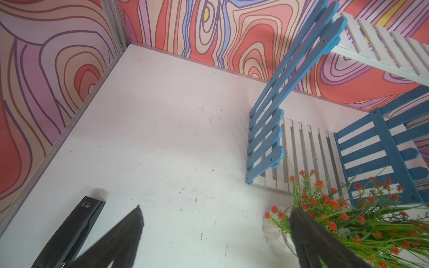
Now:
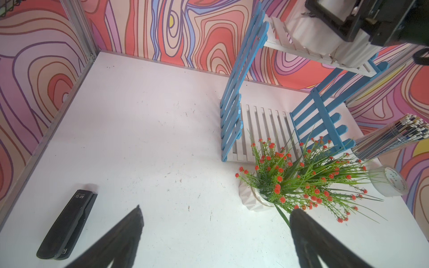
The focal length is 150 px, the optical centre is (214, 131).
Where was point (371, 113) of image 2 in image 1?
out of view
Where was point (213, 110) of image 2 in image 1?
[241, 120]
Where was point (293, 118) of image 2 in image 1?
[338, 141]
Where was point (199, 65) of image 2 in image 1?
[231, 66]
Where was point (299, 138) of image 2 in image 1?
[345, 167]
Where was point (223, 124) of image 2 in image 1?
[252, 137]
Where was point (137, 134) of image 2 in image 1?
[155, 137]
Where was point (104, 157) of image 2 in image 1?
[118, 159]
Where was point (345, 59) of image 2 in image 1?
out of view
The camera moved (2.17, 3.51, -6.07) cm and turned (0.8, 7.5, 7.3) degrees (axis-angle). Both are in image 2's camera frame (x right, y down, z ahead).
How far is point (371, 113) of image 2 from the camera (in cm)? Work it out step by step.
Match in image 1: out of view, so can't triangulate
Depth ≈ 71.3 cm
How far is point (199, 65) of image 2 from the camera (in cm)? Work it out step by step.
Match in image 1: (231, 66)
Lens distortion: small, but non-square pixels can throw off triangulation
Depth ≈ 62.2 cm
